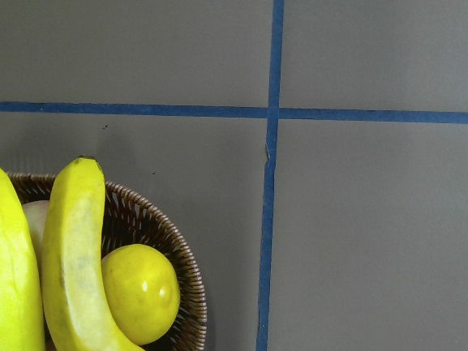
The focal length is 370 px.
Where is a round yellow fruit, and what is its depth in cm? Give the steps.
Pixel: (139, 277)
Endpoints: (130, 245), (155, 340)
Apparent span = √((155 − 130)² + (340 − 245)²) = 98 px
Actual span ≈ 7.6 cm
Depth = focal length × actual span ÷ apparent span = 370 × 7.6 ÷ 98 = 28.7 cm
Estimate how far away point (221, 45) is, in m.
0.351
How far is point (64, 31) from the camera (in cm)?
36.3
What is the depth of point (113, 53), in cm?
35.9
